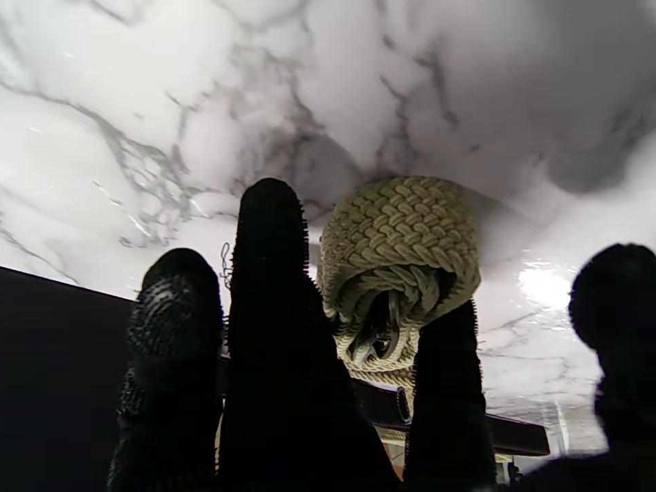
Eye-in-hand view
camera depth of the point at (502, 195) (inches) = 4.8
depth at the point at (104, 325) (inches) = 8.2
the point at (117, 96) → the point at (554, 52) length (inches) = 4.3
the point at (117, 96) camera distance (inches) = 4.1
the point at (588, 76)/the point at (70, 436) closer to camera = point at (588, 76)
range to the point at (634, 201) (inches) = 4.6
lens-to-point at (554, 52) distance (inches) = 3.2
